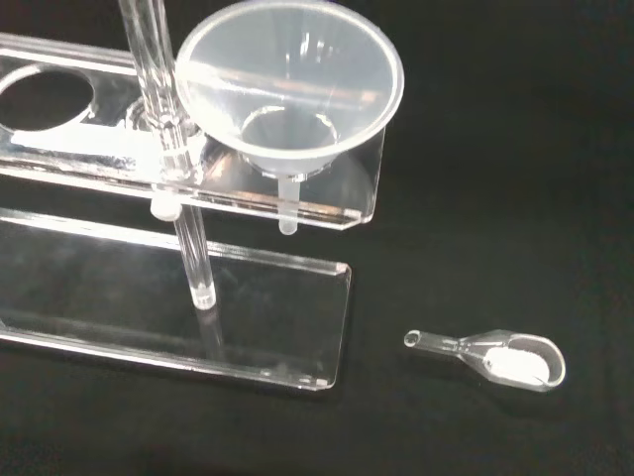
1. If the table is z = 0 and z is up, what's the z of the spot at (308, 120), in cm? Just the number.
18.7
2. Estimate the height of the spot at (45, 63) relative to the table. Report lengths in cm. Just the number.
17.6
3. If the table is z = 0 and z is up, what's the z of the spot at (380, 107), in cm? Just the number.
21.7
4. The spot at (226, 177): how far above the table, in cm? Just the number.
17.8
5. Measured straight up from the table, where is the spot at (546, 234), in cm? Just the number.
0.0
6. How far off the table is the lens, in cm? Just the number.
38.7
